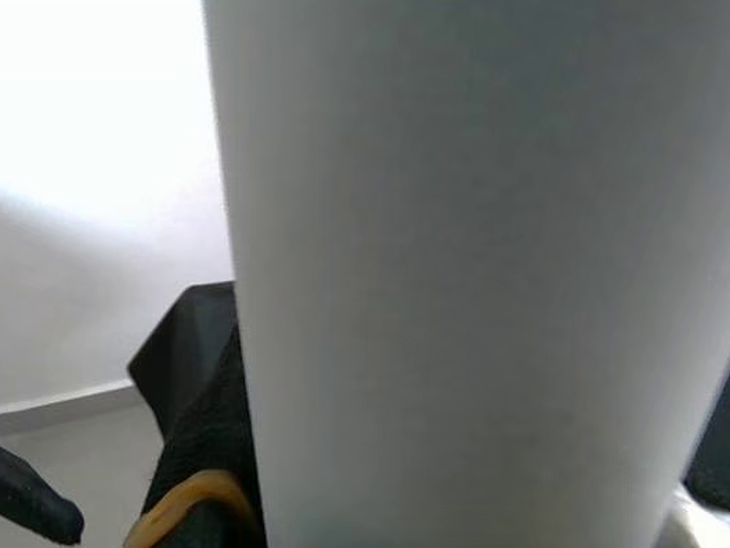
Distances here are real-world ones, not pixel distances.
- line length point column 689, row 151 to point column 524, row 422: 1 inch
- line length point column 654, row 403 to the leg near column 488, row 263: 1 inch
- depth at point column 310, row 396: 2 inches
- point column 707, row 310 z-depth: 2 inches
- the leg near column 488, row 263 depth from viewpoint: 2 inches
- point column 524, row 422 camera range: 2 inches
